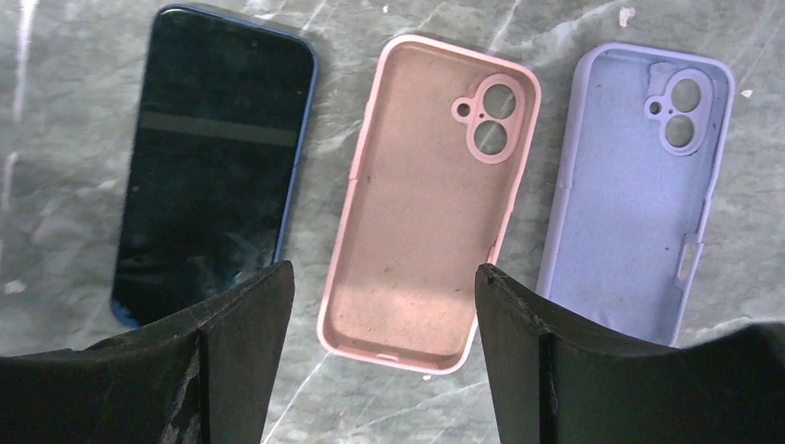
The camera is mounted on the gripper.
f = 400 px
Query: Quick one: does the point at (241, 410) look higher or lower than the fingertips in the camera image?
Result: lower
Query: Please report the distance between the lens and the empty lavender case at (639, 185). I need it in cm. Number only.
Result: 20.0
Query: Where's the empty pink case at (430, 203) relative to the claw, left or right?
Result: right
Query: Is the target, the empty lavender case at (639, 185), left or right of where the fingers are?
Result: right
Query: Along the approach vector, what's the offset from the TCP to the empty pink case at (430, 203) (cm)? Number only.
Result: 5.0
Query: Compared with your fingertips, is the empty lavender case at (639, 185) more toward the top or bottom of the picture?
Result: top
